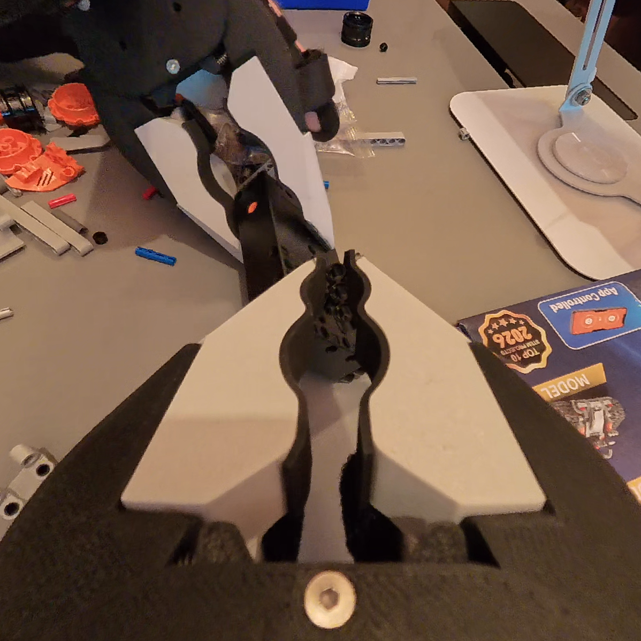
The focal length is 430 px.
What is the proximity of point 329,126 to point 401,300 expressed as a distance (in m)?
0.17

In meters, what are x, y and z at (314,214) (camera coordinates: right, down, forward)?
(-0.002, -0.058, 0.230)

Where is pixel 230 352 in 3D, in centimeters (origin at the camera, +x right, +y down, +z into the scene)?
(-1.9, 0.6, 9.3)

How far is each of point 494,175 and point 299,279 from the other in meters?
0.28

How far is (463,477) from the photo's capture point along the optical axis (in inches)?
2.67

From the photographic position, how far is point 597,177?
330 millimetres

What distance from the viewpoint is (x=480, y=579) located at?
0.171ft

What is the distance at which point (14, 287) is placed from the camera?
246 millimetres

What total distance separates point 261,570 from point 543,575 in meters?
0.04

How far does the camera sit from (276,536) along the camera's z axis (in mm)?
192

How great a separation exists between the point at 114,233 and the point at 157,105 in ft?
0.31

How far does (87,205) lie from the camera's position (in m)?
0.28

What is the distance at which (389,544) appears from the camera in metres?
0.19

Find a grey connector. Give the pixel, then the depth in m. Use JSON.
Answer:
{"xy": [16, 484], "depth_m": 0.188}

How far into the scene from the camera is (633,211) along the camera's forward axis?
32.2cm
